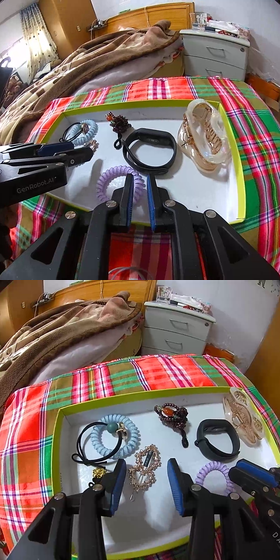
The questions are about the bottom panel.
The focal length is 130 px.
**Question:** How far does the white tray @ 126,521 lie from the point of view of this shot, in millimetres? Number only.
**Answer:** 98

**Question:** Looking at this photo, would you say pixel 96,401 is nearer to the camera than pixel 114,538? (Y/N)
**Answer:** N

**Question:** Pixel 103,383 and pixel 84,359: which is further from the camera?
**Answer:** pixel 84,359

**Question:** distance from camera to pixel 216,390, in millimetres? Number only.
**Answer:** 171

**Question:** does pixel 132,355 sit closer to the lens than pixel 54,398 does
(Y/N)
**Answer:** N

